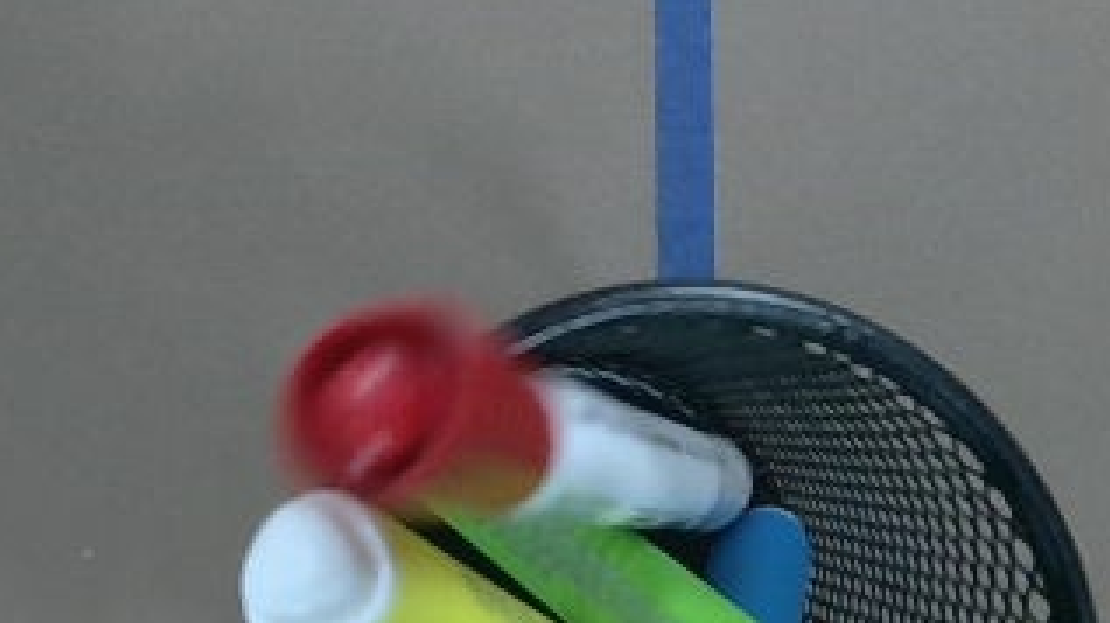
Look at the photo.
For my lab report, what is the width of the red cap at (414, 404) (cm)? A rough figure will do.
2 centimetres

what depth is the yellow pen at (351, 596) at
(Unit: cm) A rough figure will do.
14 centimetres

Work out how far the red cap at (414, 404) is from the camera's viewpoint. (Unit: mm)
145 millimetres

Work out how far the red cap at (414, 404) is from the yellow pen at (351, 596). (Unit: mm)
18 millimetres

